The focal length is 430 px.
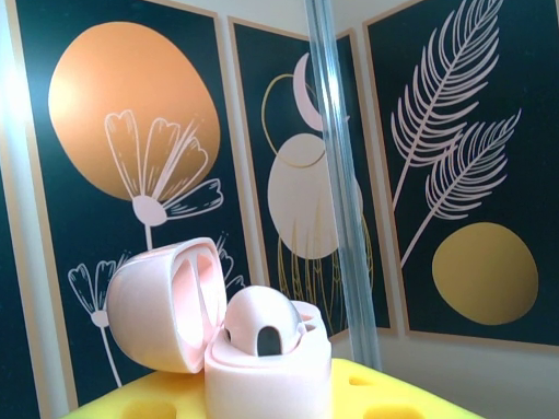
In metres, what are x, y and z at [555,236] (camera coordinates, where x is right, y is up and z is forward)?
(0.427, -0.043, 0.675)

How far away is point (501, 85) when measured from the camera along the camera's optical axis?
705mm

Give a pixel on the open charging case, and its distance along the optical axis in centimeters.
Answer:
[268, 395], 5.8 centimeters

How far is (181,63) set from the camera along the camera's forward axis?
68.1 centimetres

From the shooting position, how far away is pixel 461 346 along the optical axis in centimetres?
79.2

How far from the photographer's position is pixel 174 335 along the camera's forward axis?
69mm

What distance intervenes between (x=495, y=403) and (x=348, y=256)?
37.3 centimetres

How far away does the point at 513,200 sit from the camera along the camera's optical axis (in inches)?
28.01

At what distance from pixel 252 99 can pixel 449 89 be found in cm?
34.5

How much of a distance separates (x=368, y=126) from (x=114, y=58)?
49.8 centimetres

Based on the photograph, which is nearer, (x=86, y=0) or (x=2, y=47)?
(x=2, y=47)

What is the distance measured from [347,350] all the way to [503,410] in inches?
11.79

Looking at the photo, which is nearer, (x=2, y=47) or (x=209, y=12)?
(x=2, y=47)

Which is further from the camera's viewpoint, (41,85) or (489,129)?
(489,129)

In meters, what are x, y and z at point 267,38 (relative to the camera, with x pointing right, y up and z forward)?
(-0.023, 0.323, 0.826)

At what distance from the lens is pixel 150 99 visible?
63.6 cm

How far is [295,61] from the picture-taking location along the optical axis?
0.880 meters

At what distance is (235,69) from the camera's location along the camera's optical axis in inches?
29.95
